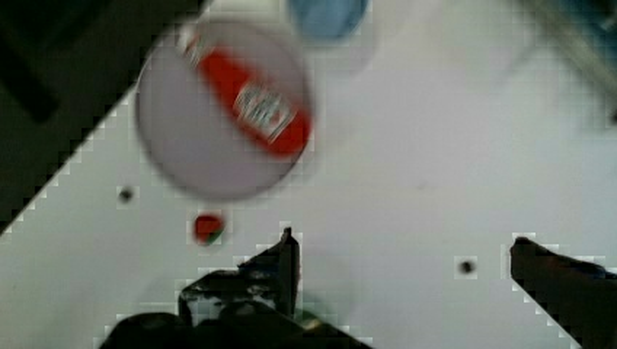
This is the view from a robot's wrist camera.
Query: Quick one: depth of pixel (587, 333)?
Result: 0.126 meters.
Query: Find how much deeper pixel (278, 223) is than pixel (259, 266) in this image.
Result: 0.476 meters.
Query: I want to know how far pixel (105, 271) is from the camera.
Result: 0.606 meters.
